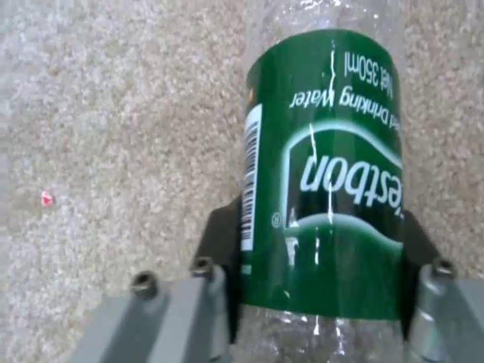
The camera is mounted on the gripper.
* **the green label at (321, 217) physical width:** 0.05 m
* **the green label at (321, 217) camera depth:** 0.09 m
